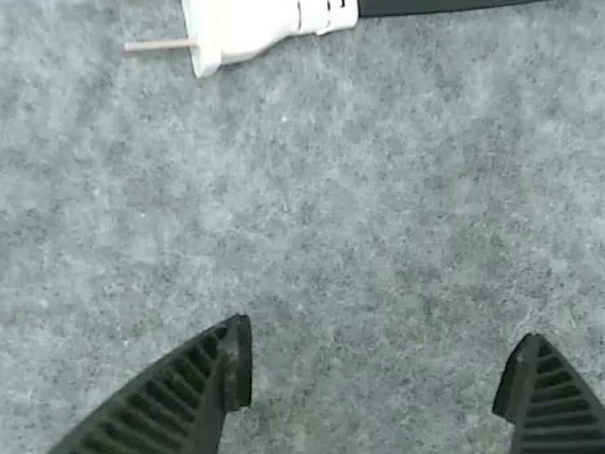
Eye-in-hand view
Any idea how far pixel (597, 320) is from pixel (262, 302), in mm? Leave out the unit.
88
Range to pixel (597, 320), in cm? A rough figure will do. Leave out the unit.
15
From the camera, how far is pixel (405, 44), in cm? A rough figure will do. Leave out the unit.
14
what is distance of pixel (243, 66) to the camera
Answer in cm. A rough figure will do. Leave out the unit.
13
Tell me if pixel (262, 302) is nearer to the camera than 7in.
yes
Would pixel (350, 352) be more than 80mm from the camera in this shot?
yes
